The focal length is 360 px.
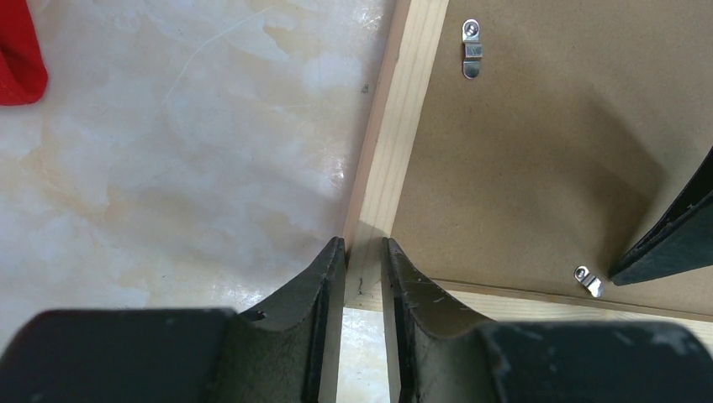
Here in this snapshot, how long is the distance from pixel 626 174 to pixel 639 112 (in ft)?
0.102

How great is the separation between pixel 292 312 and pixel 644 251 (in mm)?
183

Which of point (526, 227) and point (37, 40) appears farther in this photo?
point (526, 227)

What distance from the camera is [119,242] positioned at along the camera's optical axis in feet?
0.471

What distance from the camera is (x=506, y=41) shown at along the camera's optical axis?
158mm

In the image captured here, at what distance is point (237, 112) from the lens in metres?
0.145

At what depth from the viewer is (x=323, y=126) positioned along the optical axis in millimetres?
154

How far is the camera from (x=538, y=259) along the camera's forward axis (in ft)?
0.603

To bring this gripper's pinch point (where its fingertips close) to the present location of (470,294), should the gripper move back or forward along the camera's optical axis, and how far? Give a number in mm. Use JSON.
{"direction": "forward", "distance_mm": 23}

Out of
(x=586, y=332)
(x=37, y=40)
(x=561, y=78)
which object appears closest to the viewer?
(x=586, y=332)

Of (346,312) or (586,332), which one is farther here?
(346,312)

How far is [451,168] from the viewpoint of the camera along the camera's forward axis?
16.4cm

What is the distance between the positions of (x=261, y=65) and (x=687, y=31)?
205mm

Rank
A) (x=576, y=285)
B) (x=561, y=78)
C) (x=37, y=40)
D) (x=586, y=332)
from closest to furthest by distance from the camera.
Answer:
1. (x=586, y=332)
2. (x=37, y=40)
3. (x=561, y=78)
4. (x=576, y=285)

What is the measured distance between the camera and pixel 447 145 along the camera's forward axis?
161 millimetres

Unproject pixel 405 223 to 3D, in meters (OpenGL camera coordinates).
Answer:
(0.019, -0.010, -0.164)

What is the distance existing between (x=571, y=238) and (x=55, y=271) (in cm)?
23.2

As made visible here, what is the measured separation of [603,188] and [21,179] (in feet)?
0.832

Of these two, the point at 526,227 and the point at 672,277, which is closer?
the point at 526,227

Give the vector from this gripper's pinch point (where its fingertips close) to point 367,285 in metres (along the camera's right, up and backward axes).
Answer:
(0.002, -0.017, -0.007)

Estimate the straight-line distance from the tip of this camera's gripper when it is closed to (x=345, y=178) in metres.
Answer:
0.032

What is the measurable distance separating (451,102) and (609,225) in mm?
112

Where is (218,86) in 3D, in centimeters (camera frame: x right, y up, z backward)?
(-5.6, 4.5, -14.1)

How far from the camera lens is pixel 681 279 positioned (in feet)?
0.690

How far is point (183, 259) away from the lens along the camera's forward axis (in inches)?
5.93

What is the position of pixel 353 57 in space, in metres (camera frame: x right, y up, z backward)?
(-0.004, 0.060, -0.151)

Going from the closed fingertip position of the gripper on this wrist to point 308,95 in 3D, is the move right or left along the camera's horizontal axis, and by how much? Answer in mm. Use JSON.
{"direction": "left", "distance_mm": 22}
